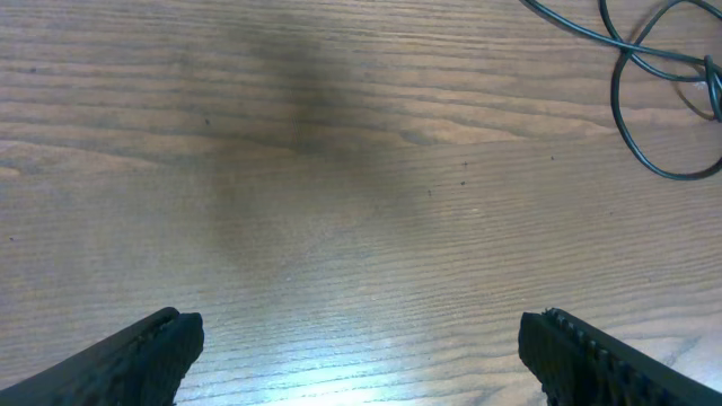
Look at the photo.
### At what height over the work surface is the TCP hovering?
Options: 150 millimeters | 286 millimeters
150 millimeters

